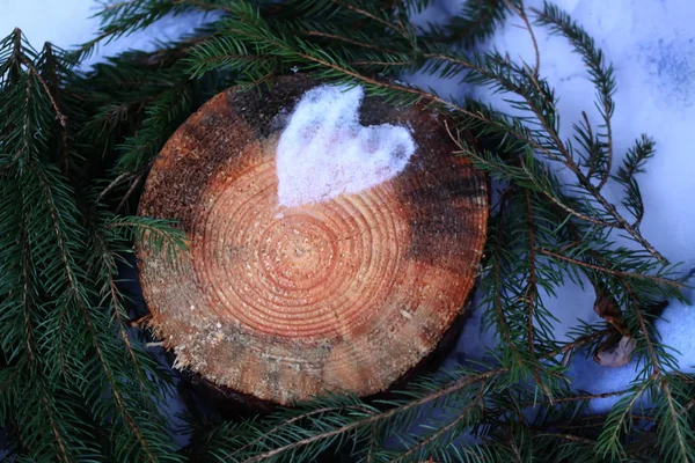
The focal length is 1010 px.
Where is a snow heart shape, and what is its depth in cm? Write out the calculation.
Location: (336, 148)
Edge pixels: (277, 162), (408, 131)
Span in the image = √((408 − 277)² + (162 − 131)²) = 135 px
Physical span ≈ 8.5 cm
Distance = focal length × physical span ÷ span in the image = 1010 × 8.5 ÷ 135 = 63.6 cm
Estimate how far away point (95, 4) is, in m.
0.72
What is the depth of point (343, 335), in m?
0.64
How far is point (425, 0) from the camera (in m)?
0.72
